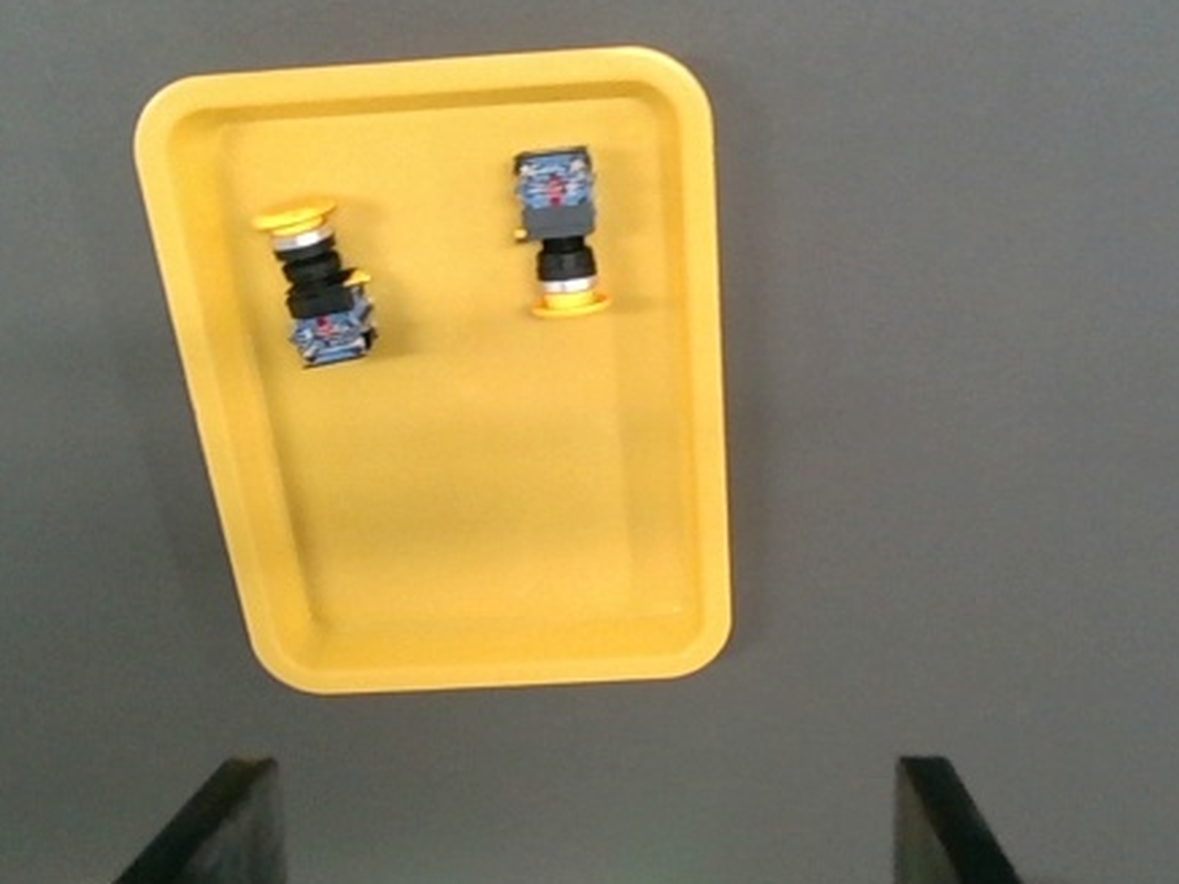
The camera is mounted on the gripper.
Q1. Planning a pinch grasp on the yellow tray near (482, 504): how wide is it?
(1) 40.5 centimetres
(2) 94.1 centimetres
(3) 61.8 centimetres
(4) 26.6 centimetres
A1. 4

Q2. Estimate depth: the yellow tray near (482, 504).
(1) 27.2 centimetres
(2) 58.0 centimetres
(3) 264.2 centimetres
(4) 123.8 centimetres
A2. 2

